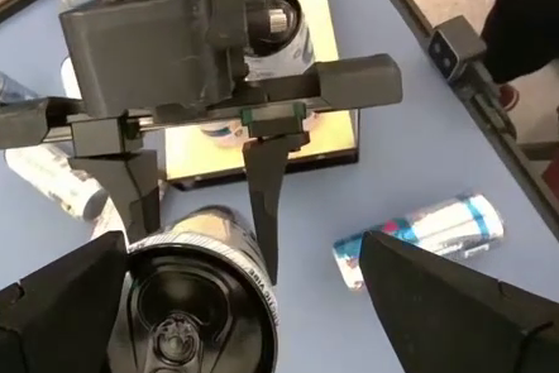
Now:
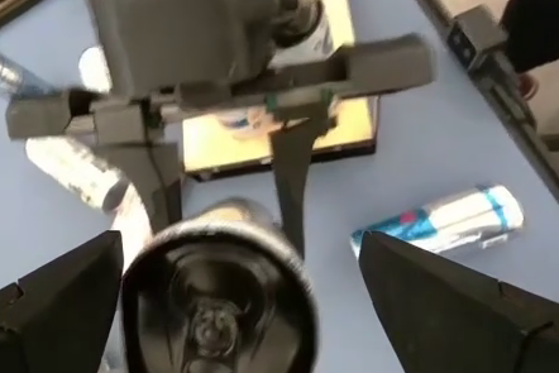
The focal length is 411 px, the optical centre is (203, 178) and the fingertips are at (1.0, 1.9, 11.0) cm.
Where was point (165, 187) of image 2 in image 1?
[142, 198]
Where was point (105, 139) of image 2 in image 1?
[82, 152]
